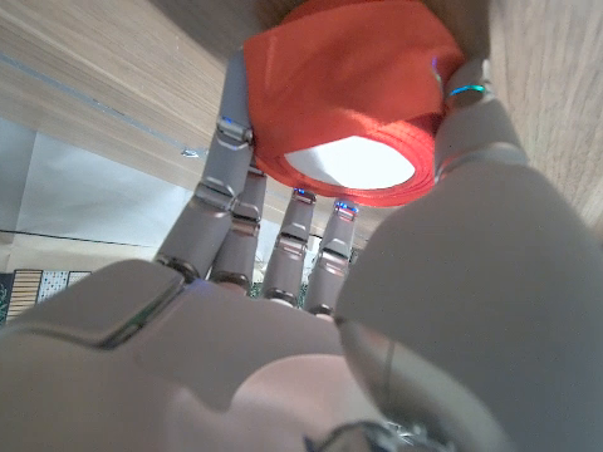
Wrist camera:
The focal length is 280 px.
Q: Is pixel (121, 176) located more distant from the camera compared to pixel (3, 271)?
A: yes
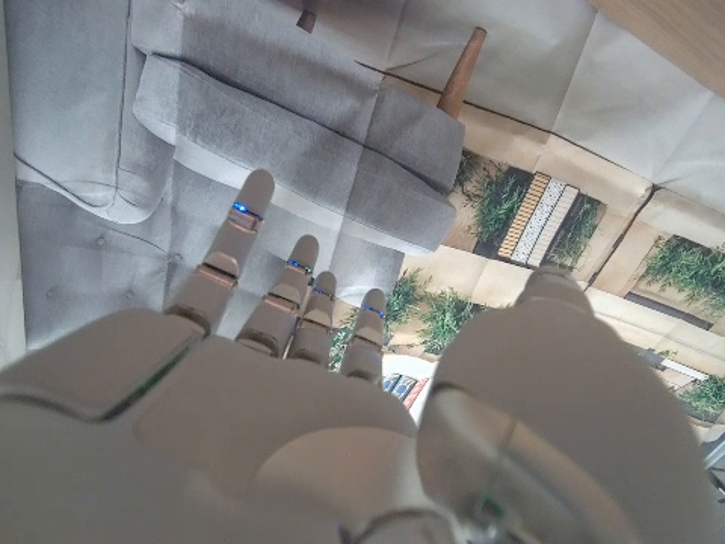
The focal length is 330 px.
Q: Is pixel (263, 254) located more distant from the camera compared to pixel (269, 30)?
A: yes
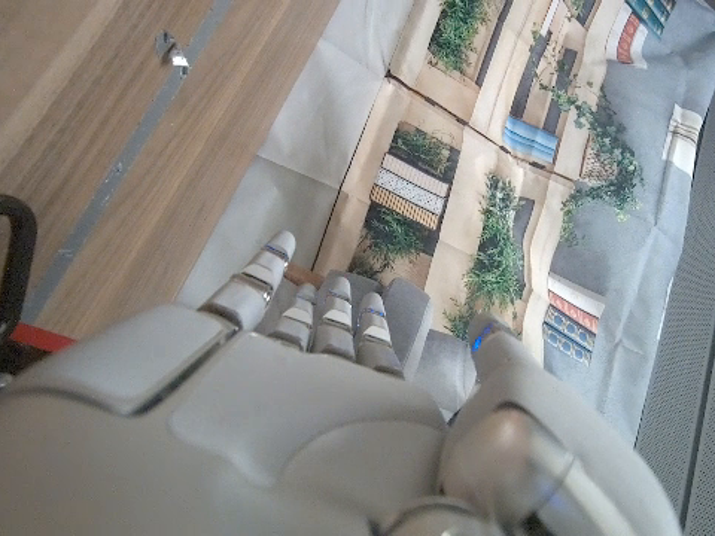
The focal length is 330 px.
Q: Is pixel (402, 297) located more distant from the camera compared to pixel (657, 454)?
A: no
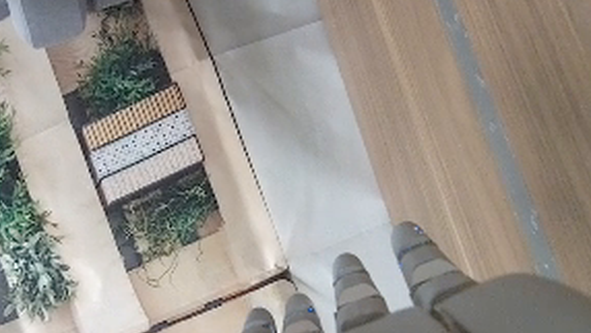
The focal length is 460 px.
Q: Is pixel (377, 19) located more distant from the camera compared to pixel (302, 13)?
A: no
